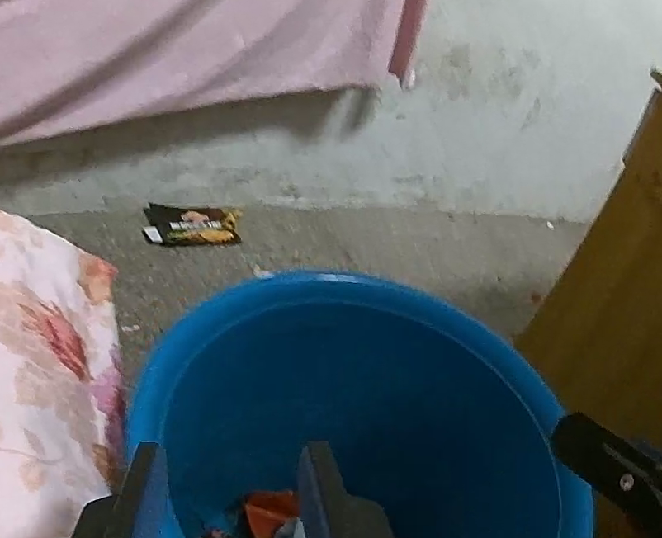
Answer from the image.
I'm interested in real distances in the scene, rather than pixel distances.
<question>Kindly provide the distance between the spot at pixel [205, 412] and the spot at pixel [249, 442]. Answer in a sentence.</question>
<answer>Between the spot at pixel [205, 412] and the spot at pixel [249, 442], the distance is 92 mm.</answer>
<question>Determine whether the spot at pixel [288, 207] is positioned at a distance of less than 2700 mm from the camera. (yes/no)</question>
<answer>yes</answer>
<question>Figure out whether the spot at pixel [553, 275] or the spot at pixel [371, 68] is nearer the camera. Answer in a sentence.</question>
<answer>Of the spot at pixel [371, 68] and the spot at pixel [553, 275], the lower depth value goes to the spot at pixel [371, 68].</answer>
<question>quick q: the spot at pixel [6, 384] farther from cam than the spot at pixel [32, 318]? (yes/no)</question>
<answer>no</answer>
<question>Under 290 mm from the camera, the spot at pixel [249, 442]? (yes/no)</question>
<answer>no</answer>
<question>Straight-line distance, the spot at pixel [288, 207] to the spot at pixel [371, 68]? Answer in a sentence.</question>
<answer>As the crow flies, the spot at pixel [288, 207] to the spot at pixel [371, 68] is 456 mm.</answer>
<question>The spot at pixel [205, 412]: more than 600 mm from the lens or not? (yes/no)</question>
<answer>no</answer>
